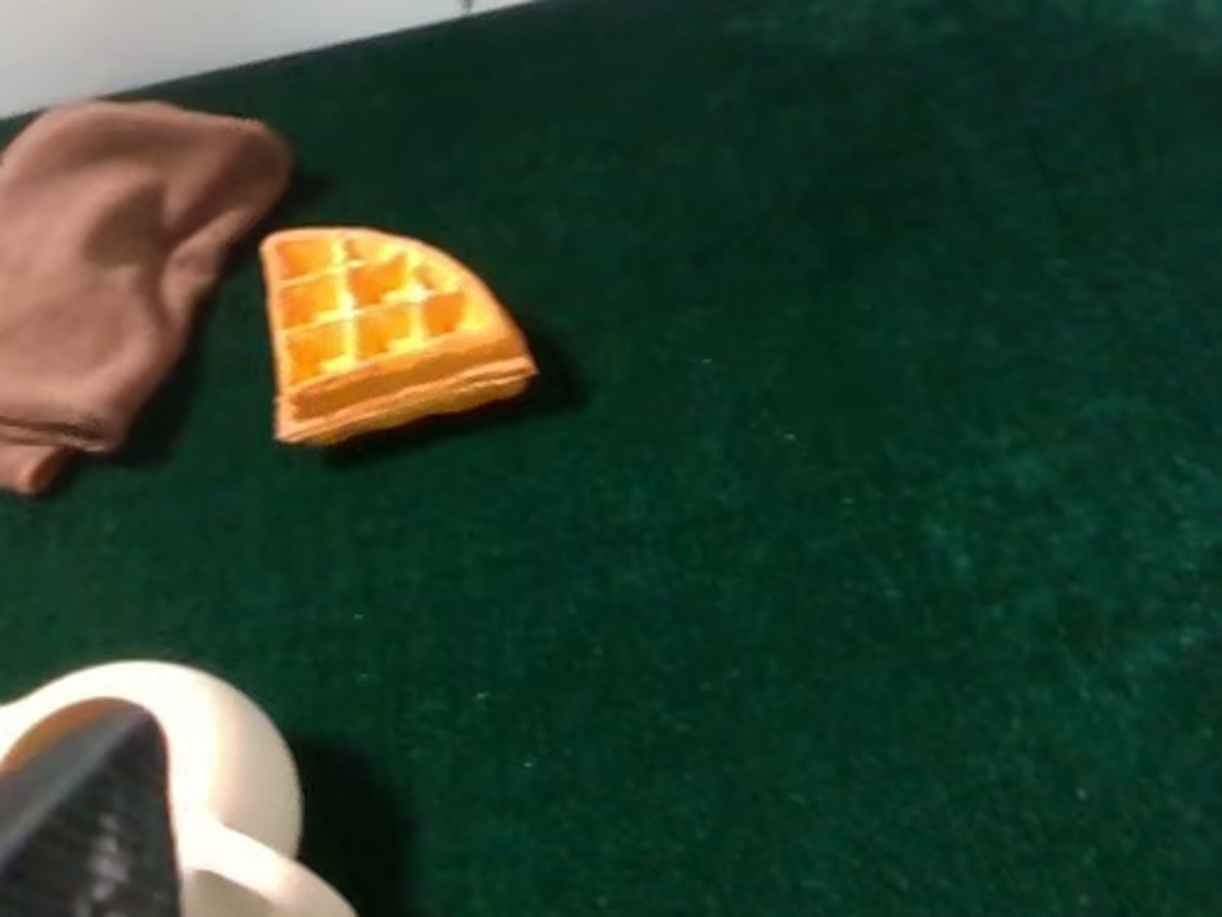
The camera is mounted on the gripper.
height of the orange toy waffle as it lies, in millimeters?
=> 34 mm
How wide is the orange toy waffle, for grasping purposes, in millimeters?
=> 81 mm
